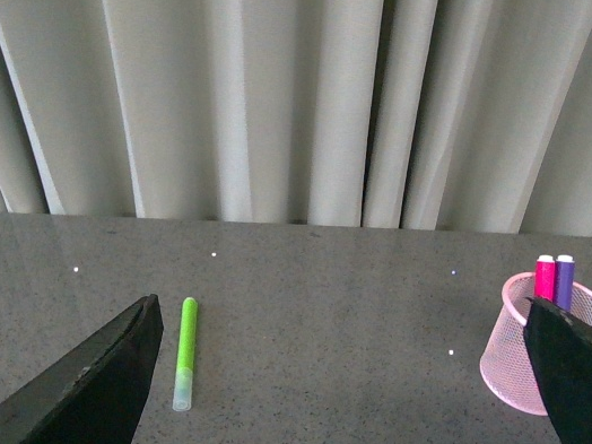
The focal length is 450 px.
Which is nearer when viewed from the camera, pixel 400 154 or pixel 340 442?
pixel 340 442

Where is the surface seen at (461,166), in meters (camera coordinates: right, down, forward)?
(0.241, -0.081, 0.654)

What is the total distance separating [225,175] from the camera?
2.107ft

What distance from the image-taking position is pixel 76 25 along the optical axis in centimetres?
54.2

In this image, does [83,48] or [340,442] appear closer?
[340,442]

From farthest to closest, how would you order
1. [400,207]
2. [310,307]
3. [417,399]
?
[400,207] > [310,307] > [417,399]

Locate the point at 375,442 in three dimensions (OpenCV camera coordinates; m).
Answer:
(0.066, 0.183, 0.373)

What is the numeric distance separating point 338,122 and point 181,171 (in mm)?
234

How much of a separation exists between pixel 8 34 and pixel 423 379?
57.9 cm

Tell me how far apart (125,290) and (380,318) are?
29.2 cm

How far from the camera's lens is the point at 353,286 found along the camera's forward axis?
54.8 cm

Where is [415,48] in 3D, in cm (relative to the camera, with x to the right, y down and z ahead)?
(13.8, -20.2, 52.0)

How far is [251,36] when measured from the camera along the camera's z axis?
0.515 m

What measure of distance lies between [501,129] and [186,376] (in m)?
0.507

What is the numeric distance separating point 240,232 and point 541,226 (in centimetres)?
46.1

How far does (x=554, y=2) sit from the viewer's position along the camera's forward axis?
0.507 m

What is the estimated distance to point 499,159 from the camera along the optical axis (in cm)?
63.2

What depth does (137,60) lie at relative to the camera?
0.534 m

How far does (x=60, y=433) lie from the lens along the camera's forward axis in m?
0.065

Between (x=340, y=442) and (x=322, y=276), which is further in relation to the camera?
(x=322, y=276)

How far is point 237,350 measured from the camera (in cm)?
45.1

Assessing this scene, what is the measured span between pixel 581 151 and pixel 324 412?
512 millimetres

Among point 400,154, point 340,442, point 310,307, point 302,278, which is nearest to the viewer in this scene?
point 340,442
